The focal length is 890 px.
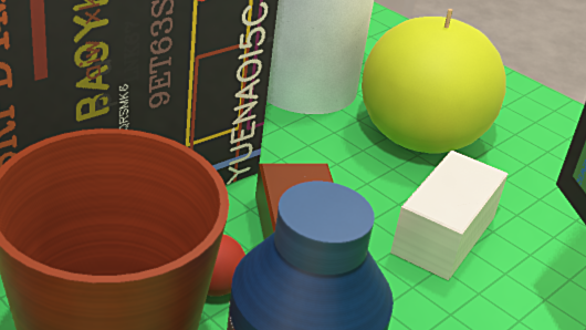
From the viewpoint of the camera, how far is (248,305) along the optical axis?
11.28 inches

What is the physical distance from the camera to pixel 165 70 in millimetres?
396

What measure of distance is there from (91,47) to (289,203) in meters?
0.131

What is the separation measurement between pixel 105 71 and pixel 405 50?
17.2 centimetres

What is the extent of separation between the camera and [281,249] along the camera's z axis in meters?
0.280

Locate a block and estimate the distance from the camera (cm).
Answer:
(448,214), 42.0 cm

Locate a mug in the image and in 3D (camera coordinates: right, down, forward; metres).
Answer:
(320, 30), at (0.015, -0.075, 0.499)

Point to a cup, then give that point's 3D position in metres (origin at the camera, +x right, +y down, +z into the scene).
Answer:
[106, 229], at (-0.073, 0.026, 0.347)

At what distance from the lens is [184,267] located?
276mm

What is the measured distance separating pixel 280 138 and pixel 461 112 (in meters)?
0.102

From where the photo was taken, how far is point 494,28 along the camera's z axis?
6.845ft

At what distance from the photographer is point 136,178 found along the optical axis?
1.103 feet

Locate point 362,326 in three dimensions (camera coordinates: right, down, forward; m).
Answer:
(0.021, 0.050, 0.283)

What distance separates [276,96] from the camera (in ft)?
1.741

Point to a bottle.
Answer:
[306, 316]

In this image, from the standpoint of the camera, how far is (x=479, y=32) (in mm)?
491

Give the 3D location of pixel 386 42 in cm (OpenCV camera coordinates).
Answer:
(5.0, -6.6, 48.7)
